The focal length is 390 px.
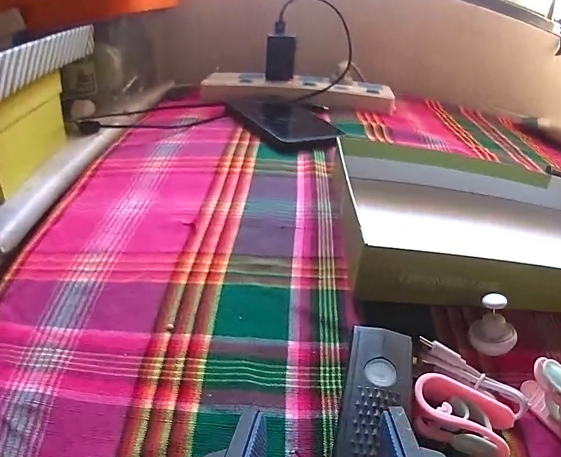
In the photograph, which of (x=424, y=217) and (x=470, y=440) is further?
(x=424, y=217)

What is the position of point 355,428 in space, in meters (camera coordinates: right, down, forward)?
(0.025, 0.068, 0.120)

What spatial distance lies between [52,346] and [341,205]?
0.191m

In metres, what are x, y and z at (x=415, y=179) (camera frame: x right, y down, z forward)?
(0.110, -0.044, 0.311)

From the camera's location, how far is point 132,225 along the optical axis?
10.00 inches

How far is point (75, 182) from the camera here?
318 mm

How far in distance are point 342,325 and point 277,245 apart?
0.236 feet

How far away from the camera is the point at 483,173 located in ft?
0.995

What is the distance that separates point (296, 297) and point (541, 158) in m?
0.459

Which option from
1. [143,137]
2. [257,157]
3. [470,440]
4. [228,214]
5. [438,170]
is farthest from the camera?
[143,137]

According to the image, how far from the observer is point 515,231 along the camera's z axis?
10.66 inches

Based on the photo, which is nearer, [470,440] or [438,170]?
[470,440]

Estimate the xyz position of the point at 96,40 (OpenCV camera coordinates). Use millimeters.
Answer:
(-244, -261, 439)

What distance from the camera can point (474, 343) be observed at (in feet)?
0.548

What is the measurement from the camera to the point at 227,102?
1.500 feet

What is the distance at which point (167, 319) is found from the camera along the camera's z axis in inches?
7.34

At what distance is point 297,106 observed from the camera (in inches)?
17.80

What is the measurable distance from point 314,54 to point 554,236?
484 millimetres

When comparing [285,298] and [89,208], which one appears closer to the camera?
[285,298]

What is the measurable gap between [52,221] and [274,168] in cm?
18.3

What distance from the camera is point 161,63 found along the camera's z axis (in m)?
0.610

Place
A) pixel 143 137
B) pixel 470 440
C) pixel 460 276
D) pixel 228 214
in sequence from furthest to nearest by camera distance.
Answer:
pixel 143 137 → pixel 228 214 → pixel 460 276 → pixel 470 440

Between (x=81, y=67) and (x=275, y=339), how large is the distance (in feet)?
1.579
